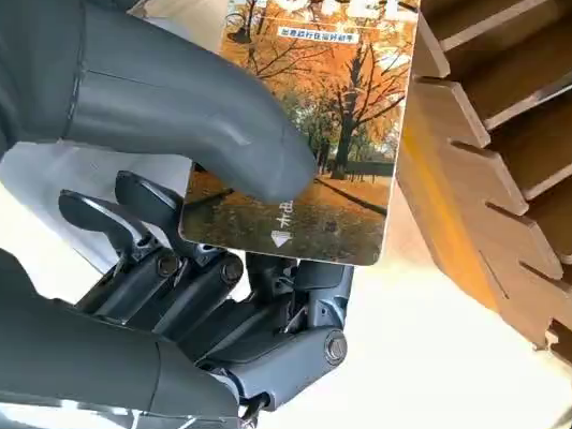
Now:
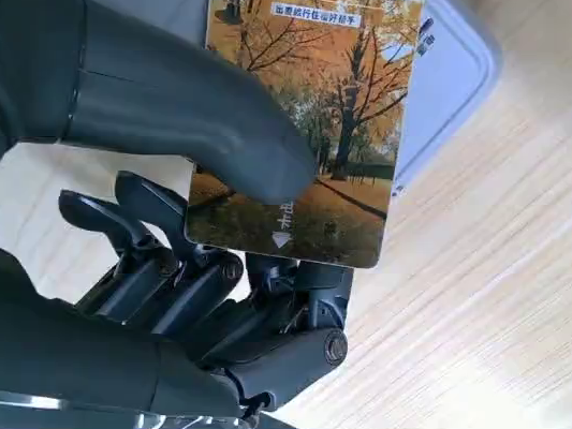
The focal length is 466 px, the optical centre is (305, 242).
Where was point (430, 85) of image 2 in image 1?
hidden
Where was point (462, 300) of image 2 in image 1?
[304, 413]
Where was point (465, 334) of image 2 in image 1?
out of view
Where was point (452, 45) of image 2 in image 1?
hidden
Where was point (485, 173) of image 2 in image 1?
hidden
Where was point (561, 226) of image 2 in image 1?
[379, 356]
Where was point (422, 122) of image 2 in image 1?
hidden
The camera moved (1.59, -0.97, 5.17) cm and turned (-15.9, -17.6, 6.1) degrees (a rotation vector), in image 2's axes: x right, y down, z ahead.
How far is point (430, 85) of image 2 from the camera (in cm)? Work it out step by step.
Same point in image 1: hidden, so can't triangulate
Depth ≈ 14.0 cm
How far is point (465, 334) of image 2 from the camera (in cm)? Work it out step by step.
Same point in image 1: out of view, so can't triangulate
Depth ≈ 24.3 cm
